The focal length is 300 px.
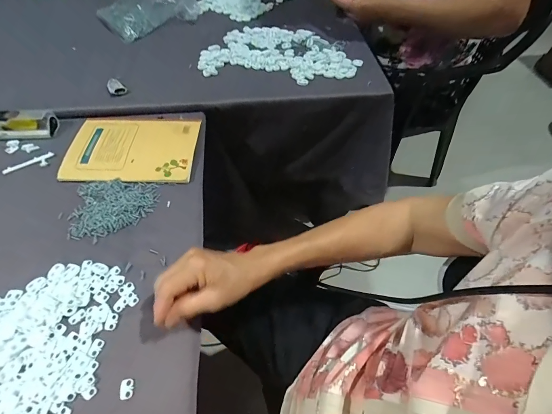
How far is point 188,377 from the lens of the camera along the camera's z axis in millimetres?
323

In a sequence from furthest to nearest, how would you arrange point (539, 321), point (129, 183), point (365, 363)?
point (129, 183) → point (365, 363) → point (539, 321)

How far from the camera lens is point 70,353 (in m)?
0.33

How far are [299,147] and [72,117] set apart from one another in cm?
46.8

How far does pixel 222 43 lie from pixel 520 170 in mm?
1333

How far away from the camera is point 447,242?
1.110 ft

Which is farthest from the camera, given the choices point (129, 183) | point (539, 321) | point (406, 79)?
point (406, 79)

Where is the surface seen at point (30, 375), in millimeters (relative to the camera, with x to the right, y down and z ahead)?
(-257, 176, 313)

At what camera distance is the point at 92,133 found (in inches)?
21.07

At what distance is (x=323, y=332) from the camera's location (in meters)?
0.43

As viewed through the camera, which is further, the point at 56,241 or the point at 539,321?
the point at 56,241

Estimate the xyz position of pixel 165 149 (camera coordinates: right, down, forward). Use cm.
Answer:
(-18.7, -9.7, 50.7)

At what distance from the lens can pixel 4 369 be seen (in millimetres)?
314

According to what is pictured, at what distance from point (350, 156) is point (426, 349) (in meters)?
0.55

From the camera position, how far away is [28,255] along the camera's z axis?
409 millimetres

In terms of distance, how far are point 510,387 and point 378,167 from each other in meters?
0.64

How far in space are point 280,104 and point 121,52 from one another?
468mm

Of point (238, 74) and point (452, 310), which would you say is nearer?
point (452, 310)

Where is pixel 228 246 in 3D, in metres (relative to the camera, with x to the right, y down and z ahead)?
(-0.162, 0.136, 1.022)

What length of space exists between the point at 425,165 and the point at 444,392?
3.529 feet

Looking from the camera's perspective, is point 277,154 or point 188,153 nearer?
point 188,153

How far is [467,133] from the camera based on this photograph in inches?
60.15

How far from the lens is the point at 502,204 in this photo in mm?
265
